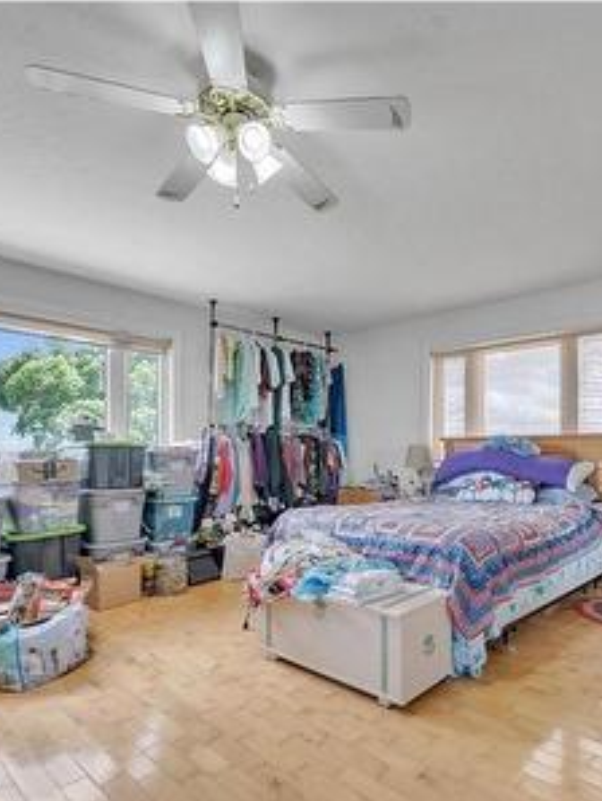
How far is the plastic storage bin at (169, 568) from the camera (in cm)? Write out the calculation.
Edges: (171, 548), (170, 595)
Real size ≈ 36.4 cm
Size in the image = sqrt((171 - 170)^2 + (595 - 548)^2) = 47 px
Focal length ≈ 510 px
Depth = focal length * real size / size in the image = 510 * 36.4 / 47 = 395.0 cm
